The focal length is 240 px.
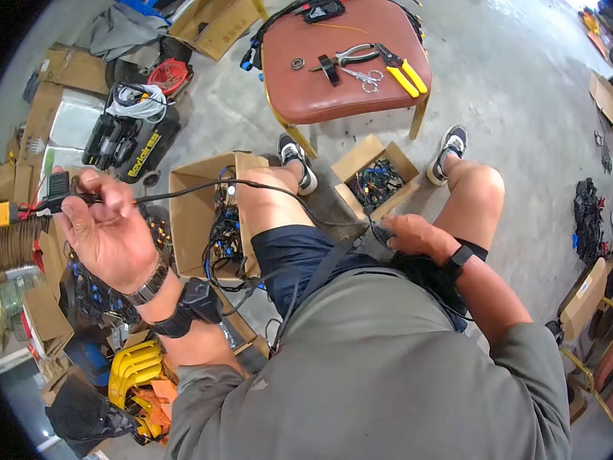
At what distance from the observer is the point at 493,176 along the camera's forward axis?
36.0 cm

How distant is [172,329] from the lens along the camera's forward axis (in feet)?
0.759

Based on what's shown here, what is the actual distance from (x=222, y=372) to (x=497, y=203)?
56.2 centimetres

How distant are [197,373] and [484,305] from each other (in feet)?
1.402

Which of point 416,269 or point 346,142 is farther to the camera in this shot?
point 346,142

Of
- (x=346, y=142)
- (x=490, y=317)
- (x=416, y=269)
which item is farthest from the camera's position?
(x=346, y=142)

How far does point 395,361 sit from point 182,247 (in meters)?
0.874

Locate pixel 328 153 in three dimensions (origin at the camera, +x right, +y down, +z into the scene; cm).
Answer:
(8.5, -30.1, 89.6)

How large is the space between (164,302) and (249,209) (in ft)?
0.916

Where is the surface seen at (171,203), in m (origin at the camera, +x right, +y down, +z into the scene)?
(-0.509, -0.101, 0.779)

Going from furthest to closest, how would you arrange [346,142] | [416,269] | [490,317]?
1. [346,142]
2. [416,269]
3. [490,317]

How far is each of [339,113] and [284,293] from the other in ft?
1.318

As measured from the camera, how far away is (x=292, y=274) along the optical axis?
18.60 inches

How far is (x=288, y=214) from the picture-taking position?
19.38 inches

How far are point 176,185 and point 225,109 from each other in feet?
1.544

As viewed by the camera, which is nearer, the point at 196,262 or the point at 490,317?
the point at 490,317

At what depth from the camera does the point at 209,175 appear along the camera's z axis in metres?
0.834

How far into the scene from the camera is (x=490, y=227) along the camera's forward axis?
367 millimetres

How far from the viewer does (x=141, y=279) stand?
19.0 centimetres

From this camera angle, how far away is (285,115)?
1.614ft

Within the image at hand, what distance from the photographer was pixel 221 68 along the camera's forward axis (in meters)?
0.992

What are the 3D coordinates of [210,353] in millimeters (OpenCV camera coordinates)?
(-135, 167, 271)
